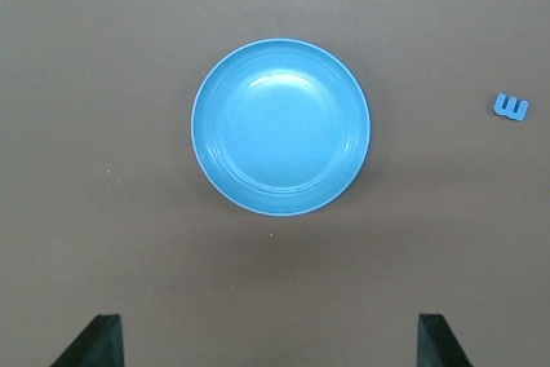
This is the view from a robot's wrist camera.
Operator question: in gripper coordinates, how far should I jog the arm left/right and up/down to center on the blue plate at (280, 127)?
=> Left 16 mm and up 36 mm.
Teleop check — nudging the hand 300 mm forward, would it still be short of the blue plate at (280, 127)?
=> Yes.
